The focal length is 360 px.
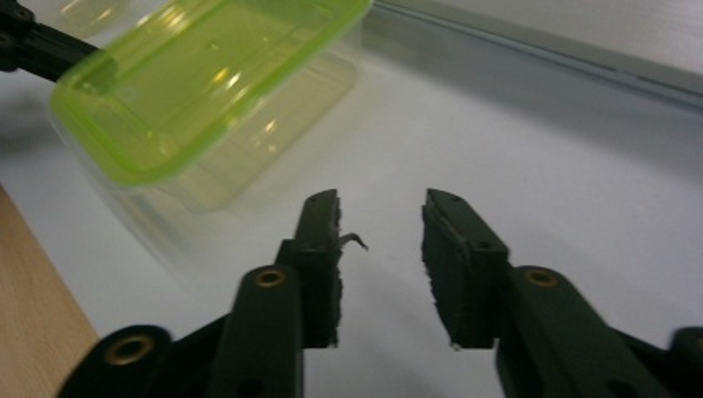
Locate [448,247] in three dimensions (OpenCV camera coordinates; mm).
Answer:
(22, 11, 81)

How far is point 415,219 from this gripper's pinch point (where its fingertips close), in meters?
0.06

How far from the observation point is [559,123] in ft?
0.57

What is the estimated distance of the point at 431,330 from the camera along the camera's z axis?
5.49 inches

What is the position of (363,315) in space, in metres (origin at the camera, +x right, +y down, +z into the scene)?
(0.005, 0.048, 0.147)

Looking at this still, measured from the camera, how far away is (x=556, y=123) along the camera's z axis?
17.3cm

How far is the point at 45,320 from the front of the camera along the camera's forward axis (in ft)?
0.58

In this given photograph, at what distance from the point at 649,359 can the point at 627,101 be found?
0.517 ft

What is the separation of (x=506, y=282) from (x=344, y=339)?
90mm

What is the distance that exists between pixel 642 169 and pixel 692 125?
3.3 cm

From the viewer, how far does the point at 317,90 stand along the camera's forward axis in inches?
8.55

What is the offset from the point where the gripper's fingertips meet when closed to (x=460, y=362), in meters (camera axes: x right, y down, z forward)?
(0.031, 0.054, 0.020)

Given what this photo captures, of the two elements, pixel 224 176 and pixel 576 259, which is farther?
pixel 224 176

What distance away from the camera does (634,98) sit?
0.17m

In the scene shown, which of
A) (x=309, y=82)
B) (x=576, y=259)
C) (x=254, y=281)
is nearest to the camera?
(x=254, y=281)

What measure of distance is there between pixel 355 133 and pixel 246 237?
0.258 ft

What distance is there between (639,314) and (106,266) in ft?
0.78

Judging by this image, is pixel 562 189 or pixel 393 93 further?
pixel 393 93

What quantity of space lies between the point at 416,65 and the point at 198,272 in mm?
164

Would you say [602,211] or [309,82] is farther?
[309,82]

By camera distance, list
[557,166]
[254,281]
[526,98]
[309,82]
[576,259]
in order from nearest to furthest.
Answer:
[254,281]
[576,259]
[557,166]
[526,98]
[309,82]

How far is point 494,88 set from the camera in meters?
0.19

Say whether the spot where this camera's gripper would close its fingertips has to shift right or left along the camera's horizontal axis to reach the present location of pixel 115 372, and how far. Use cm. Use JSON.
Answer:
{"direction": "left", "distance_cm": 4.4}

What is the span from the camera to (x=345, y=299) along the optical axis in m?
0.15

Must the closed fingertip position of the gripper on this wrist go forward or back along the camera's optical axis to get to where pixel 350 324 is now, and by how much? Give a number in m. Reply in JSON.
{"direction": "forward", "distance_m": 0.034}

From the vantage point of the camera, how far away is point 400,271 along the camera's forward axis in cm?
15.3

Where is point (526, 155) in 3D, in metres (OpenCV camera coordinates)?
(0.082, -0.020, 0.168)
